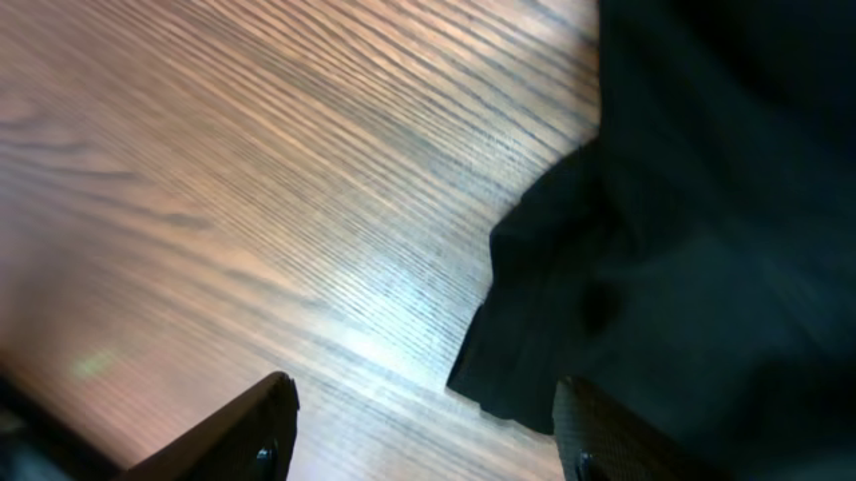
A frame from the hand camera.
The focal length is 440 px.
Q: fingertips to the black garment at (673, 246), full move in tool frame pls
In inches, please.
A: 3.5 in to the right, 0.2 in up and 2.6 in forward from the fingertips.
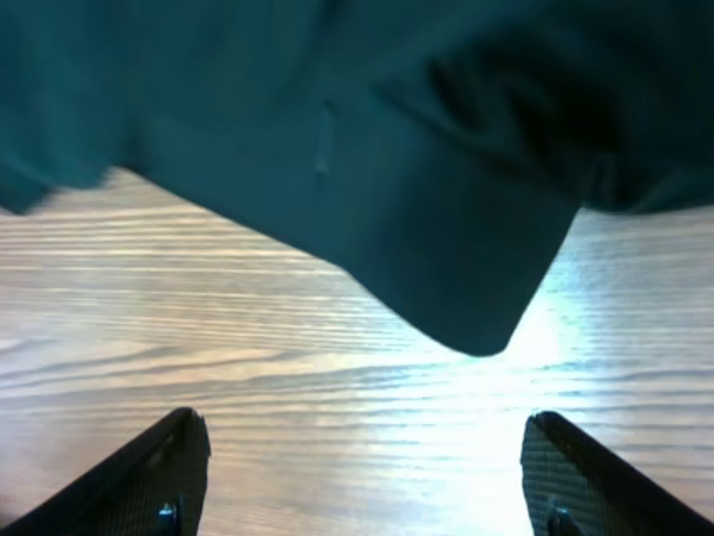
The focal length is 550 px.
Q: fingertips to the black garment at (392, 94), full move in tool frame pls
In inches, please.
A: 0.3 in to the right, 1.6 in up and 4.2 in forward from the fingertips.
